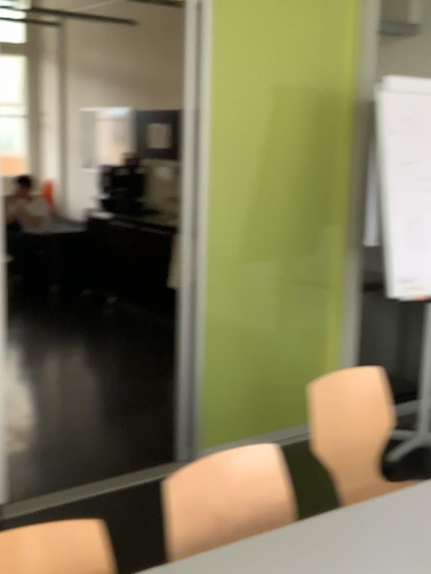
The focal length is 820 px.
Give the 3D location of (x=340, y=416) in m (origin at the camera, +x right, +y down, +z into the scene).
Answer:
(0.44, 0.46, 2.87)

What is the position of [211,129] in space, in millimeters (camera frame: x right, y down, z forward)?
(-17, -751, 3881)

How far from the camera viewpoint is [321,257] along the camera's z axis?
444cm

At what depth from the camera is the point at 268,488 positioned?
7.14ft

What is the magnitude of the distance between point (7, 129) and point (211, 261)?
4.05ft

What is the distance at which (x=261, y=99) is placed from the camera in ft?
13.2

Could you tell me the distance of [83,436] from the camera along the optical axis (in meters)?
4.41

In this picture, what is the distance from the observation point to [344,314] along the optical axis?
15.1 feet

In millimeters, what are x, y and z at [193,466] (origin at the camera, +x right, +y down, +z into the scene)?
(-57, 451, 2054)

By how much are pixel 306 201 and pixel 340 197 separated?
0.77ft

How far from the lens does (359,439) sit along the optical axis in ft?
9.48

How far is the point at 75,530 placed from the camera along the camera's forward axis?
1745 millimetres

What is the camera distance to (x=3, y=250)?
3.38m

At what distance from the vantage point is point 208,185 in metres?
3.93
